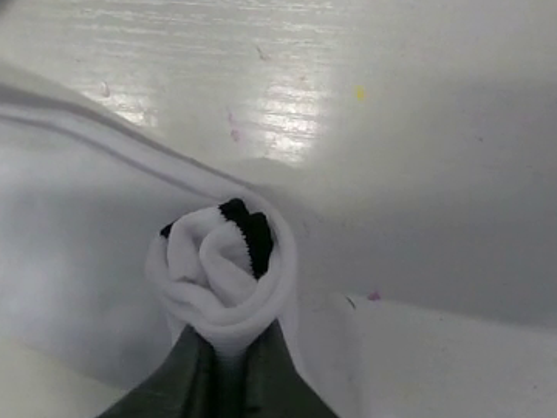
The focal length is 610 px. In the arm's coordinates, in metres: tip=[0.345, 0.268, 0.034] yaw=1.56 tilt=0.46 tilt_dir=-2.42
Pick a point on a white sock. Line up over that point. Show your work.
White sock: at (6, 208)
Where the gripper would land: (265, 283)
Gap right in the image ≈ -0.076 m
Gap up in the image ≈ 0.015 m
Image right, in the arm's axes = (cos(yaw), sin(yaw)) = (cos(1.56), sin(1.56)) = (0.011, 1.000)
Image up, in the arm's axes = (-sin(yaw), cos(yaw)) = (-1.000, 0.011)
Move = gap right × image right + gap up × image up = -0.076 × (0.011, 1.000) + 0.015 × (-1.000, 0.011) = (-0.016, -0.076) m
Goal = tip + move = (0.345, 0.268) + (-0.016, -0.076) = (0.329, 0.192) m
Distance to move = √((-0.016)² + (-0.076)²) = 0.078 m
Lined up already (within 0.02 m)? 0.078 ≥ 0.02, so no
